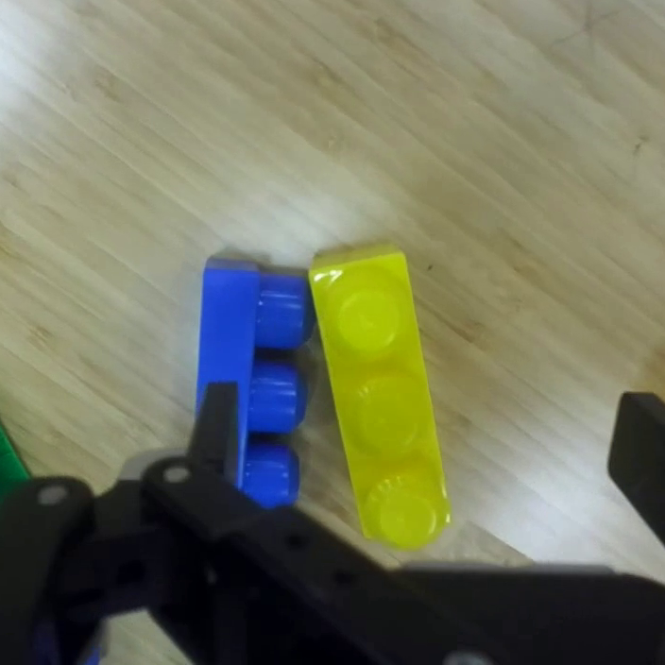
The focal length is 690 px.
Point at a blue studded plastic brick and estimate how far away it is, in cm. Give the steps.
Pixel: (257, 309)
Edge pixels: (198, 378), (305, 387)
Size in pixels = √((305 − 198)² + (387 − 378)²) = 107 px
Physical size ≈ 3.5 cm
Depth = focal length × physical size / size in pixels = 690 × 3.5 / 107 = 22.6 cm
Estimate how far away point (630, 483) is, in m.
0.15
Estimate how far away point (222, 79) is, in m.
0.25
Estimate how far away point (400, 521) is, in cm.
20.2
